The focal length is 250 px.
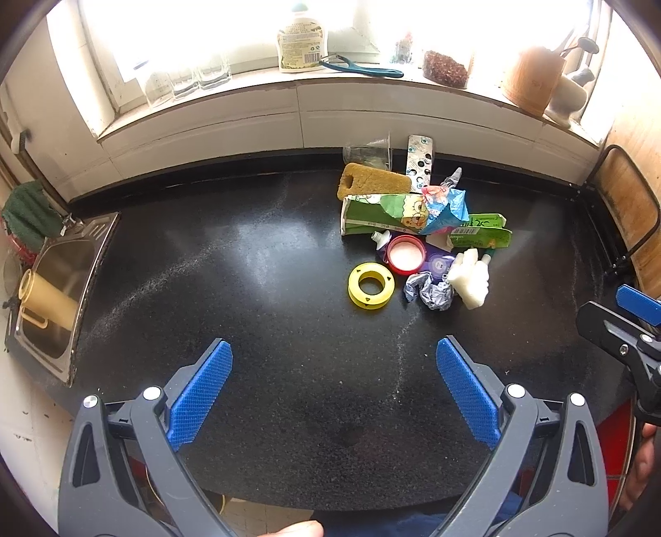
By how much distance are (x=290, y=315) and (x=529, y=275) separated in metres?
0.375

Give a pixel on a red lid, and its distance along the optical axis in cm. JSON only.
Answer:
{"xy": [406, 254], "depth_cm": 32.2}

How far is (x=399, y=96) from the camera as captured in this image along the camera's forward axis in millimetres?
312

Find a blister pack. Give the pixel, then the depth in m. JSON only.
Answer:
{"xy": [419, 161], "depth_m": 0.370}

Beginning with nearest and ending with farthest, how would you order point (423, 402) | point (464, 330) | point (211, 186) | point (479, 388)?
1. point (479, 388)
2. point (423, 402)
3. point (464, 330)
4. point (211, 186)

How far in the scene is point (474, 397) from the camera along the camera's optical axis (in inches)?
2.72

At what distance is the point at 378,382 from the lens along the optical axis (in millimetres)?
269

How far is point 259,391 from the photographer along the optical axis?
265 mm

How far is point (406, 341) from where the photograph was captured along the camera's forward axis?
0.951ft

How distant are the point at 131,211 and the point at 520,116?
79.6 cm

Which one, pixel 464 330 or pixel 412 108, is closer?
pixel 464 330

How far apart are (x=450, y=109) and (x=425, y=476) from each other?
51.7 centimetres

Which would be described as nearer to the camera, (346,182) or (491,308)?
(491,308)

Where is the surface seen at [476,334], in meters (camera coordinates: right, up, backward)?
(0.189, -0.085, -0.288)

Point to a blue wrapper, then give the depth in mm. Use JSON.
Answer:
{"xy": [448, 209], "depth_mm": 251}

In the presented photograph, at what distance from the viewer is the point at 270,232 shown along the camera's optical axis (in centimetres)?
37.0

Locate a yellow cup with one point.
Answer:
(46, 300)

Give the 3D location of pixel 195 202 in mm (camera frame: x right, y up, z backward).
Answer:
(-255, 125, -414)

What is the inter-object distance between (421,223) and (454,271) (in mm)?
84

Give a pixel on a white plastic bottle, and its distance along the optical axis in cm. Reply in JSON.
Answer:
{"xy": [469, 279], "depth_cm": 25.8}

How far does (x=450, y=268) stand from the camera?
0.285 metres

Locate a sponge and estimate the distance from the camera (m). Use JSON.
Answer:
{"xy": [374, 185], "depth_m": 0.353}

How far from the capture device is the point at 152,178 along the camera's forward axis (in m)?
0.420
